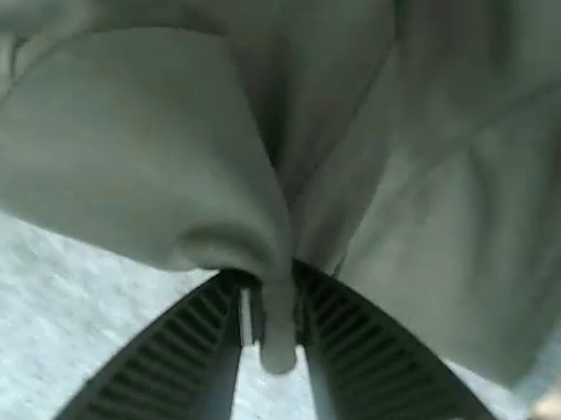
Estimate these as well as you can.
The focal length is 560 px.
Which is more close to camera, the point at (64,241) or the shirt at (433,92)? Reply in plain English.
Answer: Should be the shirt at (433,92).
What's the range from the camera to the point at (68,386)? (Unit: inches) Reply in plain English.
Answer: The camera is 10.2 inches from the point at (68,386).
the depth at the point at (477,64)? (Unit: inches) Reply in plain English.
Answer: It's 7.5 inches away.
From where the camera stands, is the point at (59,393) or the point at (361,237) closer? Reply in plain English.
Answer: It looks like the point at (361,237) is nearer.
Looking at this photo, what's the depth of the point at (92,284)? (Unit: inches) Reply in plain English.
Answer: Looks like 9.3 inches.
